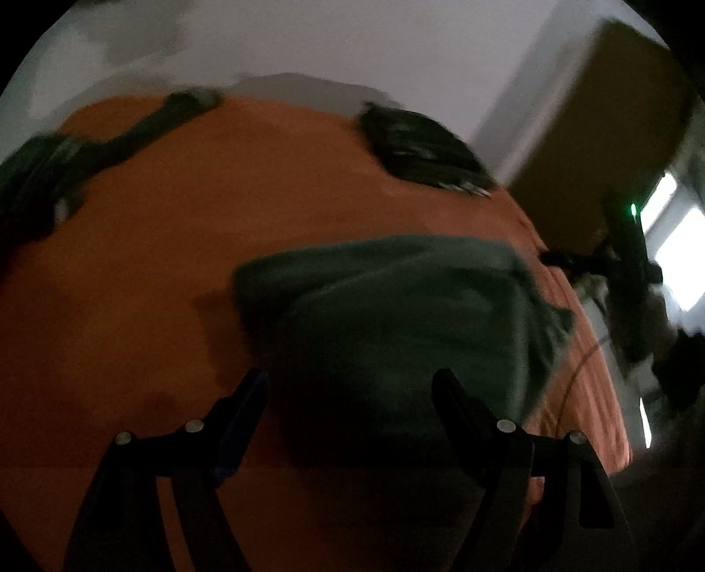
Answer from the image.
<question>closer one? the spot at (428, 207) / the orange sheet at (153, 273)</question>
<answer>the orange sheet at (153, 273)</answer>
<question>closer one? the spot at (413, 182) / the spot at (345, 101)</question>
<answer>the spot at (413, 182)</answer>
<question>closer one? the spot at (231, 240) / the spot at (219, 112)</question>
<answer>the spot at (231, 240)</answer>
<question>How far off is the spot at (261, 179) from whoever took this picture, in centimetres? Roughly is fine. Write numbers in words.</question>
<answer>thirty-four centimetres</answer>
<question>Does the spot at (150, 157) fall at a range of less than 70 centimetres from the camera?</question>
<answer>yes</answer>
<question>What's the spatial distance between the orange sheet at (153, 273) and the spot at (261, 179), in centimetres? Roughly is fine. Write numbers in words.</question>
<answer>twenty-one centimetres</answer>
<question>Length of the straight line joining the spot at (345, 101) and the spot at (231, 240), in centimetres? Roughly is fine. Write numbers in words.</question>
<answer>seventy-eight centimetres</answer>
